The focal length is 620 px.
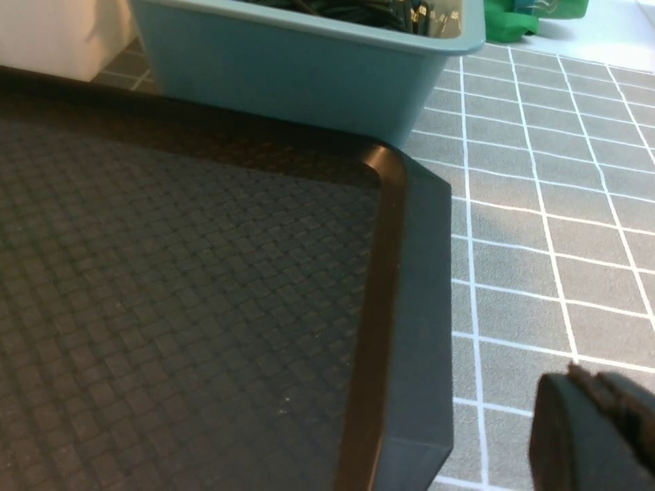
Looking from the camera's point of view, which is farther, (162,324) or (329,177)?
(329,177)

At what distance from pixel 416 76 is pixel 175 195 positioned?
162mm

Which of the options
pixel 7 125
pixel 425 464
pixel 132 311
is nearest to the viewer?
pixel 425 464

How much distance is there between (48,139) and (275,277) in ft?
0.604

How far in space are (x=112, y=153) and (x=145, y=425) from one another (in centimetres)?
20.3

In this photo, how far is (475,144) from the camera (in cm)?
47.1

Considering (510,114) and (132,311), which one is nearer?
(132,311)

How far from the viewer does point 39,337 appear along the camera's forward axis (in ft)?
0.907

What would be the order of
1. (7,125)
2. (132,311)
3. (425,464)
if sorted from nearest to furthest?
(425,464) → (132,311) → (7,125)

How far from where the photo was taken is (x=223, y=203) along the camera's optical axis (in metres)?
0.366

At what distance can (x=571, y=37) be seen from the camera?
691mm

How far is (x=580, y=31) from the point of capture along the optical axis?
2.337 feet

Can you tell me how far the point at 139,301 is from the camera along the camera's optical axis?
29.9 centimetres

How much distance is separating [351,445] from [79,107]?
309 mm

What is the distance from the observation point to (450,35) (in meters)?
0.412

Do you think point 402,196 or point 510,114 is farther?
point 510,114

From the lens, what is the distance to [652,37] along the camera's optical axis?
0.728 m

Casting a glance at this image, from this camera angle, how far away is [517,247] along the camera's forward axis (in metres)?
0.374

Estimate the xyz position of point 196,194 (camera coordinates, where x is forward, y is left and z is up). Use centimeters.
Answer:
(36.9, 7.7, 3.0)

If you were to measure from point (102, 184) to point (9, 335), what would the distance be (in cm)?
11.8

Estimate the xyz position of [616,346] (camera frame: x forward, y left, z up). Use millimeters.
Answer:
(317, -151, -53)

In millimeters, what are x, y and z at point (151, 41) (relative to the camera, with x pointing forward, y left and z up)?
(403, 112, 130)

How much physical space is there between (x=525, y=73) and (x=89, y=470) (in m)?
0.521
